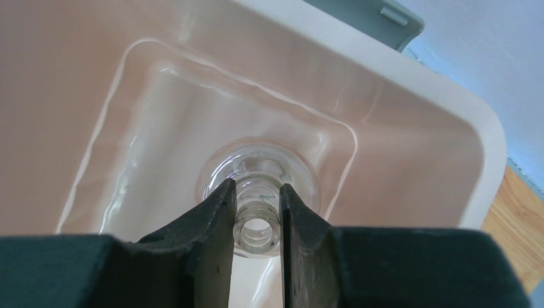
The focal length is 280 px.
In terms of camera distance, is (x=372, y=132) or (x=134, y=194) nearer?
(x=372, y=132)

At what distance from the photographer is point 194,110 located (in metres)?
0.231

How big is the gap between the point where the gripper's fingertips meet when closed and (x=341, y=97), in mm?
69

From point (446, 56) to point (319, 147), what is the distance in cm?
14.0

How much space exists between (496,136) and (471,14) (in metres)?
0.130

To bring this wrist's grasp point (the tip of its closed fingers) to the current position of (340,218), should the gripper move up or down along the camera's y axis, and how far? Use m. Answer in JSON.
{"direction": "down", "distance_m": 0.033}

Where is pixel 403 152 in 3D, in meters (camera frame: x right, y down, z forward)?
(0.083, 0.000, 0.171)

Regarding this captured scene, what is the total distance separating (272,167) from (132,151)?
133mm

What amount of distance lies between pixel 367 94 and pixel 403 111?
0.020 meters

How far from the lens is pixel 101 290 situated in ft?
0.112

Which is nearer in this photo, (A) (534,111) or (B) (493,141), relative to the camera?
(B) (493,141)

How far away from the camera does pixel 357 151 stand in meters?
0.221

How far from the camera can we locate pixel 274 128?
0.243m

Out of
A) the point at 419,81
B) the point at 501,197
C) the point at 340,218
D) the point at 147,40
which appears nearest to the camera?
the point at 419,81

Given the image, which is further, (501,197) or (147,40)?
(501,197)

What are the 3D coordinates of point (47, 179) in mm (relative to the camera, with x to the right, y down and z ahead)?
(-124, 15, 152)

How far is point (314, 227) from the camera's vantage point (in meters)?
0.083

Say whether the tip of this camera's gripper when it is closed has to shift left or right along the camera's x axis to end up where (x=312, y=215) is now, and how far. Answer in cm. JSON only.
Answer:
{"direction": "right", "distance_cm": 2.0}

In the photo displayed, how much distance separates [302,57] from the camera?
0.119 metres

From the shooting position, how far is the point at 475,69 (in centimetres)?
23.6

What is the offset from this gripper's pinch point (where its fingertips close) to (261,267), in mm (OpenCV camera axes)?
(-1, 91, 111)

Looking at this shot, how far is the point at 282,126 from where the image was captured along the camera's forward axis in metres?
0.244

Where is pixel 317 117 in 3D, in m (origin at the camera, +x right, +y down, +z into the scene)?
(0.039, -0.028, 0.223)

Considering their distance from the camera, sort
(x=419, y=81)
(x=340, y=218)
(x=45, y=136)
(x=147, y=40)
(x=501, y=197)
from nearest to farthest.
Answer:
(x=419, y=81) < (x=45, y=136) < (x=147, y=40) < (x=340, y=218) < (x=501, y=197)

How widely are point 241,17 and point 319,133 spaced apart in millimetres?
157

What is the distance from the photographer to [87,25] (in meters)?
0.131

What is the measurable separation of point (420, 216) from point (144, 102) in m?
0.210
